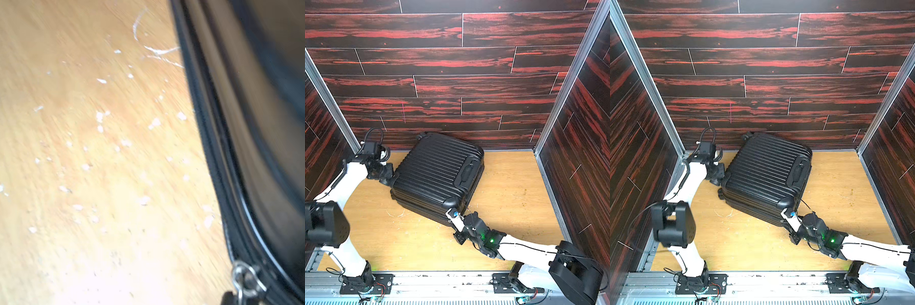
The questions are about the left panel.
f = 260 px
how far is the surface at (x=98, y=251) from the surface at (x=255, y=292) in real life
A straight line from the surface at (x=255, y=292) to the surface at (x=98, y=251) would be 5.1 inches long.
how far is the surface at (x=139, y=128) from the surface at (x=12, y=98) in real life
A straight line from the surface at (x=12, y=98) to the surface at (x=139, y=128) would be 6.0 inches long.
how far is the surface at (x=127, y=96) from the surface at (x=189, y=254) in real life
A straight line from the surface at (x=189, y=254) to the surface at (x=127, y=96) would be 6.7 inches long.
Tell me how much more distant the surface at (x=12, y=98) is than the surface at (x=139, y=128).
Subtracting the depth of the surface at (x=139, y=128) from that of the surface at (x=12, y=98) gives 2.6 inches.
